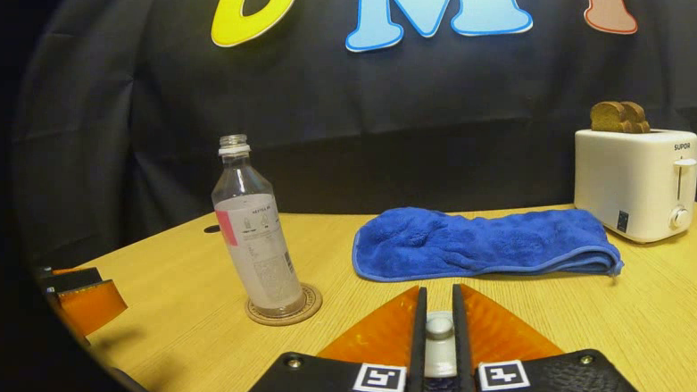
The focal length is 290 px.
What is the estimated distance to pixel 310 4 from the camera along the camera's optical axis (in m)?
0.527

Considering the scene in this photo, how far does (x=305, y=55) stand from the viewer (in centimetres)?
55.8

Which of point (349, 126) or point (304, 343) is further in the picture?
point (349, 126)

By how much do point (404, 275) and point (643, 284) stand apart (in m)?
0.260

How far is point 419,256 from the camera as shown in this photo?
1.089 ft

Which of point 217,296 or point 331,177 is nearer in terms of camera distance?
point 217,296

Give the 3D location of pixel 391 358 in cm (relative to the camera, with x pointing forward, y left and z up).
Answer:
(8.4, -1.0, -6.4)

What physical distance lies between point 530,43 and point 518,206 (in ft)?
1.208

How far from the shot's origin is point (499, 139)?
0.455 metres

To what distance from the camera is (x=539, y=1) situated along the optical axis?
342mm

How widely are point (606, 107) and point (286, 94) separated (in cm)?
62.0

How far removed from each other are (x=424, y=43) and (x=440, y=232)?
39.7 cm

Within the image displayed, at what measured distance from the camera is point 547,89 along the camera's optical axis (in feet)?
1.288

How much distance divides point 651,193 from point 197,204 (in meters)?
0.993

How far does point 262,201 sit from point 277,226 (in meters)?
0.030

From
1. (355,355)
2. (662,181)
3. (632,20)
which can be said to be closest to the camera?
(355,355)

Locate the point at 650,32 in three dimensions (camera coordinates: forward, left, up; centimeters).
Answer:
(24.5, -61.9, 40.3)

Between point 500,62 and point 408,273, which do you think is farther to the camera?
point 500,62

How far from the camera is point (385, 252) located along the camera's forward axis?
0.346 m

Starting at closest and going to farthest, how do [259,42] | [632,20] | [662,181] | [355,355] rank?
[355,355] < [662,181] < [632,20] < [259,42]

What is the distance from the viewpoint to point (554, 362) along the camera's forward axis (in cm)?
5.5

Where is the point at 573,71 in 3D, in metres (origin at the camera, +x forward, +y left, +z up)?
(0.362, -0.406, 0.264)

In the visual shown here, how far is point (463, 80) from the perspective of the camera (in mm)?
450
